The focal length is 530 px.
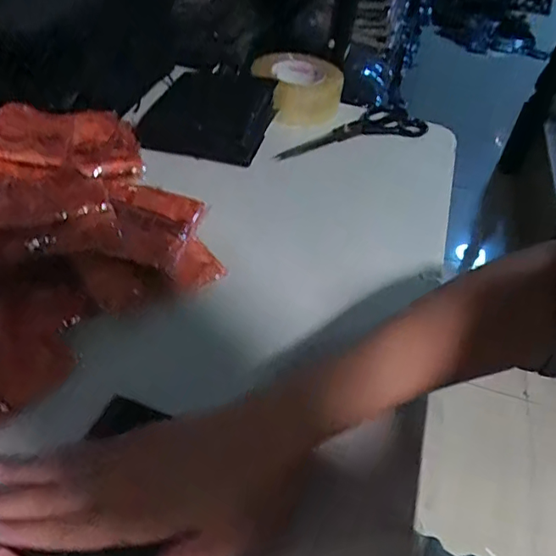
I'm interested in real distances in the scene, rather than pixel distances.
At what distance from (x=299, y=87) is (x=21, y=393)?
545 millimetres

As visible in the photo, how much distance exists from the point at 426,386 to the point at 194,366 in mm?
180

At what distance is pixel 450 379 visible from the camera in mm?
381

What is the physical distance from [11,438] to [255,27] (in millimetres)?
788

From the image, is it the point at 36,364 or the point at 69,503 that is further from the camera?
the point at 36,364

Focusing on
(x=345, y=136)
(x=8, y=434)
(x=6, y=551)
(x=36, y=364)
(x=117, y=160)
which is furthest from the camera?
(x=345, y=136)

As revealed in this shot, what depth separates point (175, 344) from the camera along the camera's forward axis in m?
0.43

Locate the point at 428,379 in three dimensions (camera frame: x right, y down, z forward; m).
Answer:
(0.107, 0.072, 0.377)

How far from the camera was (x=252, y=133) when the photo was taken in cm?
63.6

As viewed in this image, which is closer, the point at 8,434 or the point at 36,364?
the point at 8,434

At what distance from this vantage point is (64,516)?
317 millimetres

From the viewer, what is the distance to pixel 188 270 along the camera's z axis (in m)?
0.49

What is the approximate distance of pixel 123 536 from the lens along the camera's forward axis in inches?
12.22

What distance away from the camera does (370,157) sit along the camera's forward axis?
73.6 centimetres

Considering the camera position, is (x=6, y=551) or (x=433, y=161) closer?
(x=6, y=551)

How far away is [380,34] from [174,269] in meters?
1.02

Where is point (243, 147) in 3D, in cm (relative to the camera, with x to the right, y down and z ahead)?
(-4.1, -15.5, 62.6)

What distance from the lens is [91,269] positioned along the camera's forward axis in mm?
458

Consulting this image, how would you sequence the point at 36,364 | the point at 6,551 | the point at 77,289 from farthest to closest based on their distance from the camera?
the point at 77,289 > the point at 36,364 > the point at 6,551

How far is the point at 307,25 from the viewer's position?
2.809ft

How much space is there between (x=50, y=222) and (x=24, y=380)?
14.4 centimetres

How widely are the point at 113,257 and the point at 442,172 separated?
525 mm

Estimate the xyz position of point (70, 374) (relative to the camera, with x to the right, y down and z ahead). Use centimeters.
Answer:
(-16.0, 7.4, 40.9)
